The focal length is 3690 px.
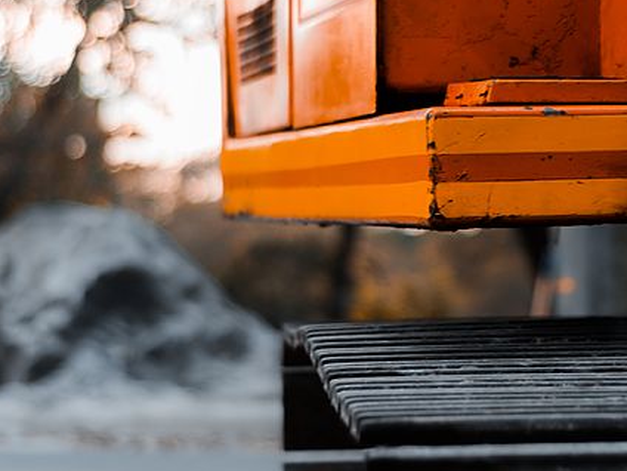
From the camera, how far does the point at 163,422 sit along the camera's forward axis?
26.1 m

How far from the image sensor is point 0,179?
4141 cm

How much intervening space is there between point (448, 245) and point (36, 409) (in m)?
29.4

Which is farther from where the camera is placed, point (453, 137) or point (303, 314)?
point (303, 314)

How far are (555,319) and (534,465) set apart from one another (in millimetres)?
2696

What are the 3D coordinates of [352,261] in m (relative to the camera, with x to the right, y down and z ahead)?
(0.47, 0.31, 43.88)

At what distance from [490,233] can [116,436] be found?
2317cm

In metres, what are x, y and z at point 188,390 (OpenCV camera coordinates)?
(-0.96, 1.19, 28.52)

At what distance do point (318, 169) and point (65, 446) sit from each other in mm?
15707

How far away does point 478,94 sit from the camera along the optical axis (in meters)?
6.92

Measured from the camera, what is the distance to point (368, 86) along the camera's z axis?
25.6 ft

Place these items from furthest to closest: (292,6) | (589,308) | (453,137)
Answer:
1. (589,308)
2. (292,6)
3. (453,137)

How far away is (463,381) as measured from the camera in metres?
6.65

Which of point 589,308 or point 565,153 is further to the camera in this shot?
point 589,308

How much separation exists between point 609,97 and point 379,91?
41.0 inches

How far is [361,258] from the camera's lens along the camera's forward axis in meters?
46.2

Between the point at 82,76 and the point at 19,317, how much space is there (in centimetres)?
1111

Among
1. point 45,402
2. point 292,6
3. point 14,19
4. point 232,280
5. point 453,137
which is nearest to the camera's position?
point 453,137

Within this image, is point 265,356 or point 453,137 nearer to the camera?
point 453,137

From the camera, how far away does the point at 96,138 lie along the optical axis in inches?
1639

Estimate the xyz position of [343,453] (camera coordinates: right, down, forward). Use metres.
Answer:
(0.09, 0.68, 11.44)

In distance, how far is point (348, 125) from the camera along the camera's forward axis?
312 inches

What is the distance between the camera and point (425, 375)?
6.80 meters
